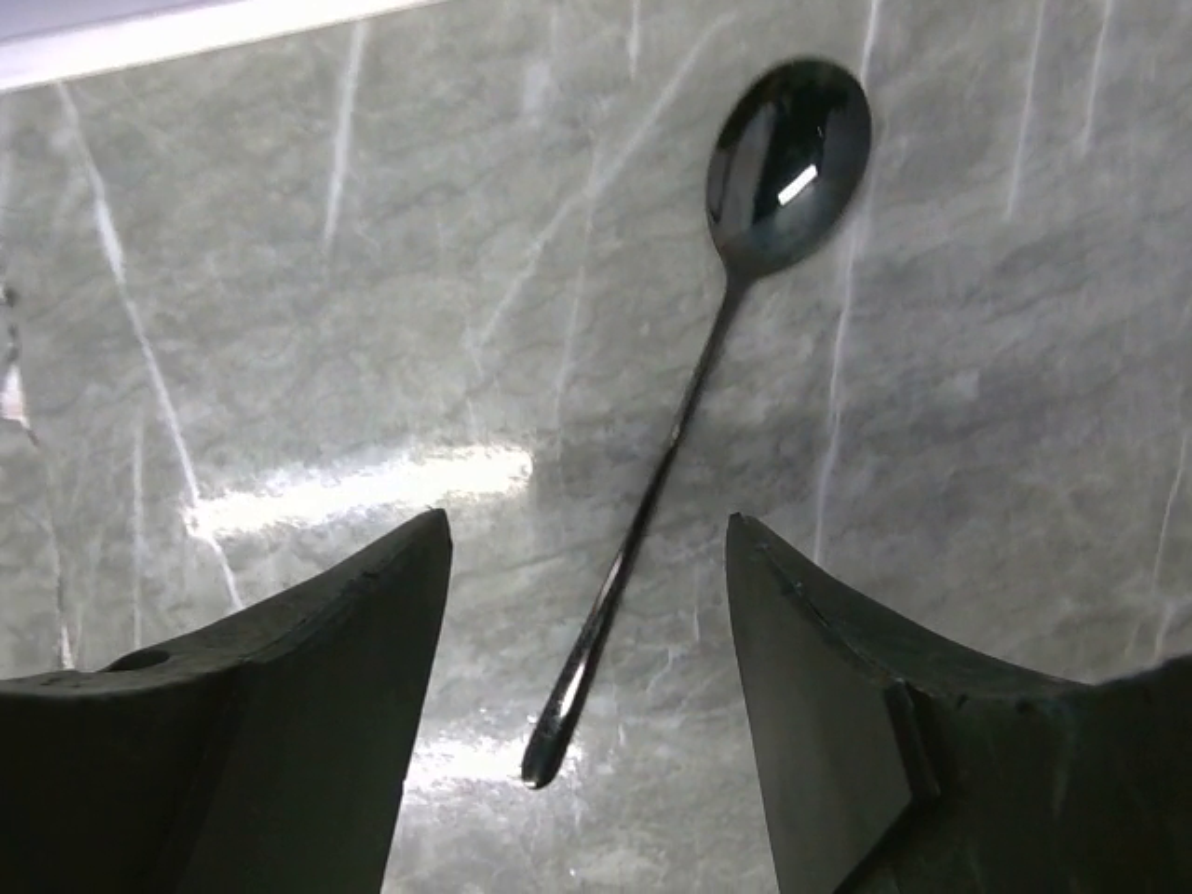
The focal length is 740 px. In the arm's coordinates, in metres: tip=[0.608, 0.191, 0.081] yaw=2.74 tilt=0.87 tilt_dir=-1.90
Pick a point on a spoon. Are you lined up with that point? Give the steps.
Spoon: pixel (792, 148)
Going straight down, the gripper lands at: (612, 506)
Error right in the image: about 0.048 m
Error up in the image: about 0.092 m
Image right, in the arm's axes = (cos(yaw), sin(yaw)) = (cos(2.74), sin(2.74)) = (-0.920, 0.391)
Image up, in the arm's axes = (-sin(yaw), cos(yaw)) = (-0.391, -0.920)
Move = error right * image right + error up * image up = 0.048 * (-0.920, 0.391) + 0.092 * (-0.391, -0.920) = (-0.080, -0.066) m
Target = tip + move = (0.608, 0.191) + (-0.080, -0.066) = (0.528, 0.125) m
Distance to move = sqrt((-0.080)^2 + (-0.066)^2) = 0.104 m
Lined up (within 0.02 m)? 0.104 >= 0.02, so no
